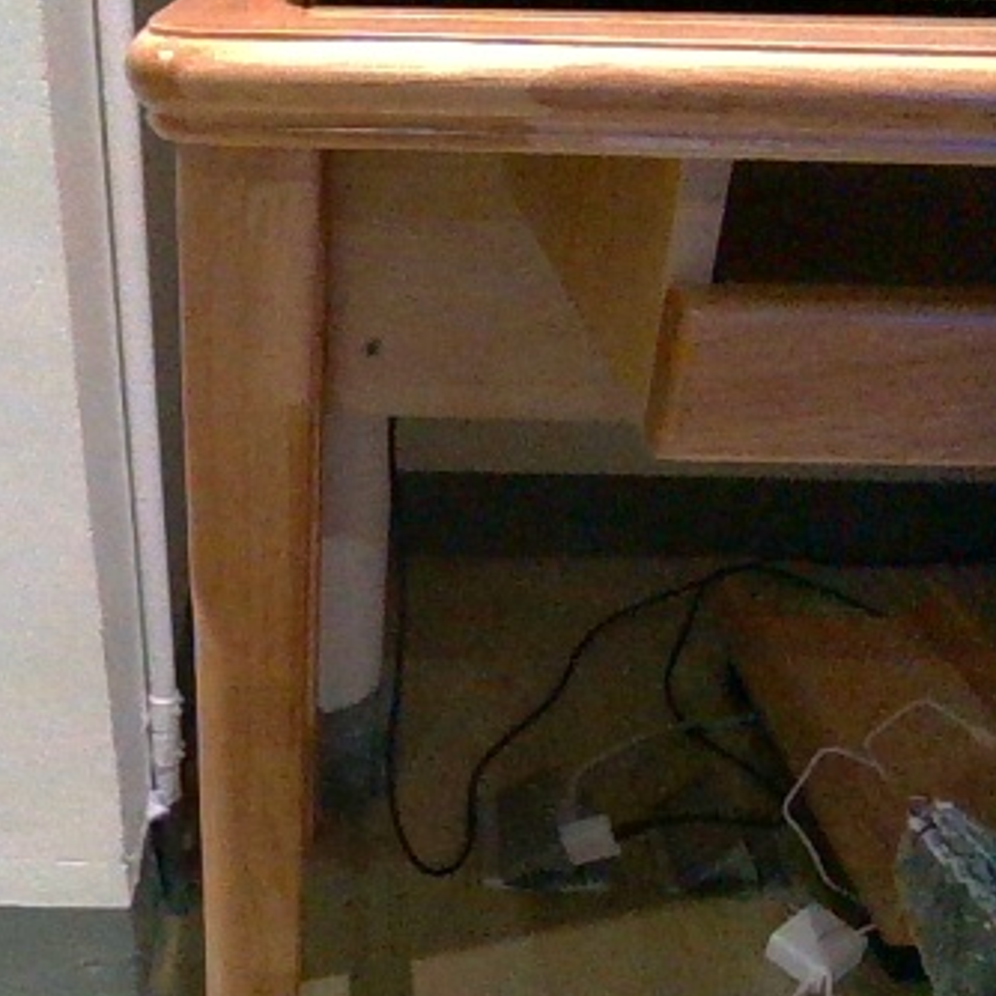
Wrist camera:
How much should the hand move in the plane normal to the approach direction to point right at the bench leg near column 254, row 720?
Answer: left by 3.1 cm, then down by 17.3 cm
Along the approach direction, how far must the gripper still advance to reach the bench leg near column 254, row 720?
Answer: 25.1 cm
